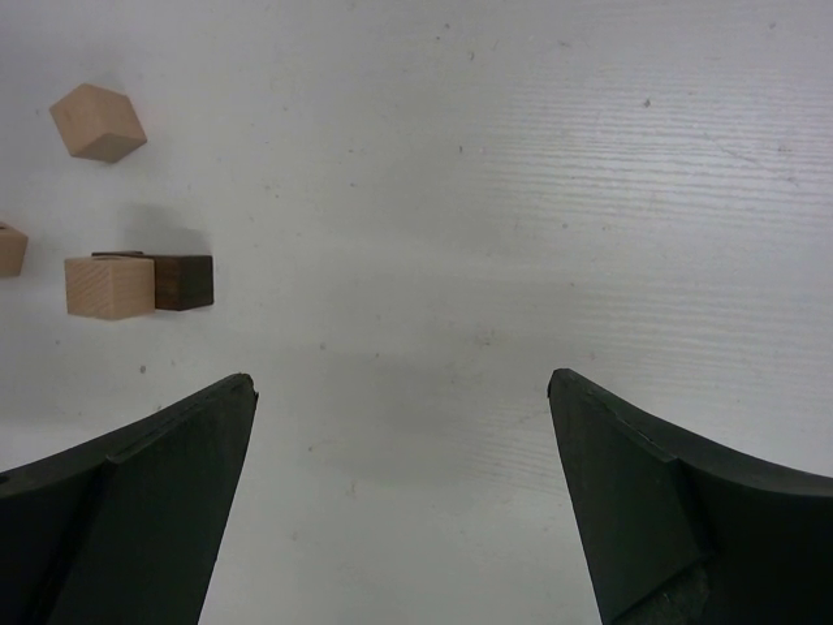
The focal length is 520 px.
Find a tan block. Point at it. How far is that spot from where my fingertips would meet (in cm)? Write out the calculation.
Where the fingertips would meet: pixel (401, 382), depth ≈ 14.9 cm
Tan block: pixel (13, 240), depth ≈ 32.9 cm
Ahead = object depth − fingertip depth = 32.9 − 14.9 = 18.0 cm
Right of the fingertips ≈ -25.7 cm
Down from the fingertips ≈ -6.8 cm
Straight-line distance = √(ahead² + right² + down²) = √(18.0² + (-25.7)² + (-6.8)²) = 32.1 cm
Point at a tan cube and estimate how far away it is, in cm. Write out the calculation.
Pixel: (96, 120)
Edge pixels: (64, 140), (132, 106)
Size in pixels = √((132 − 64)² + (140 − 106)²) = 76 px
Real size ≈ 4.1 cm
Distance from the camera = focal length × real size ÷ size in pixels = 520 × 4.1 ÷ 76 = 28.1 cm
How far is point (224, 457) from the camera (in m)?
0.13
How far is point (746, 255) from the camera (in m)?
0.23
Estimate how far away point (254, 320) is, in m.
0.30
